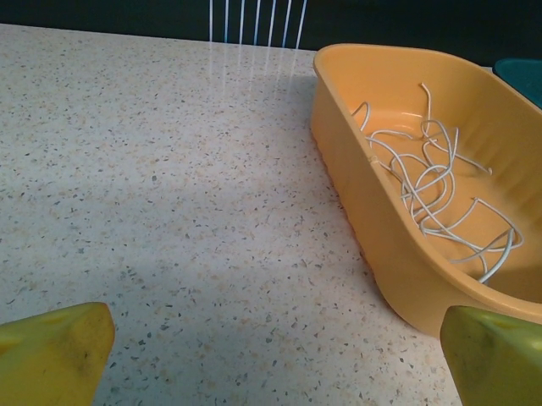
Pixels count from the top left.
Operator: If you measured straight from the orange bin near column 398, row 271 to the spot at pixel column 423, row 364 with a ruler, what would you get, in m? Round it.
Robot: Around 0.05 metres, point to point.
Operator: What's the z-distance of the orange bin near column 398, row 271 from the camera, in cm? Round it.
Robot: Looks like 16 centimetres.
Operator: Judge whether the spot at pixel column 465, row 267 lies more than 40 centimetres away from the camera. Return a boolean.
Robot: False
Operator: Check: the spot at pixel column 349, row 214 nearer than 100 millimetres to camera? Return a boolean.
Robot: False
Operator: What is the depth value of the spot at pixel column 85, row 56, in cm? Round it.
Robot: It's about 34 centimetres away.
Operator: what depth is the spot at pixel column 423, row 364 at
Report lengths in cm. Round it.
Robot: Roughly 17 centimetres from the viewpoint.
